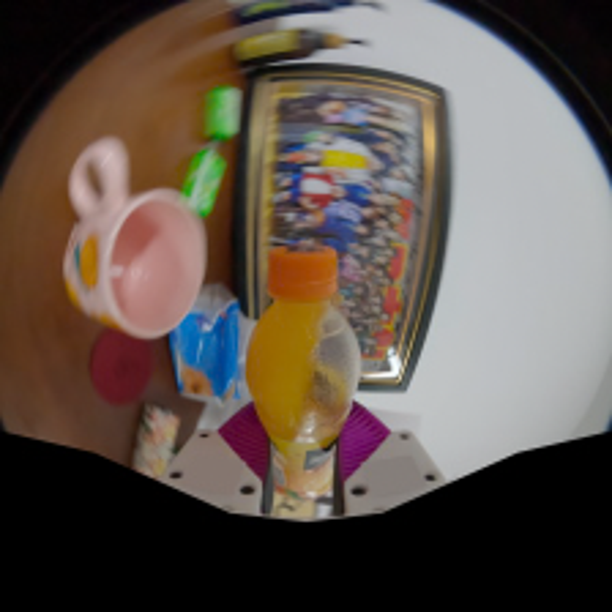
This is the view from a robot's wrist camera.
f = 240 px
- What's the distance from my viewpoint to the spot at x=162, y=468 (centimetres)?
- 21.2 cm
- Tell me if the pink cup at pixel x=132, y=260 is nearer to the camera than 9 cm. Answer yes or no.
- no
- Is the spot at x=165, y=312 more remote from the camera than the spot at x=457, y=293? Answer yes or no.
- no
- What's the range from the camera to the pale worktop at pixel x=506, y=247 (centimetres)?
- 34.7 cm
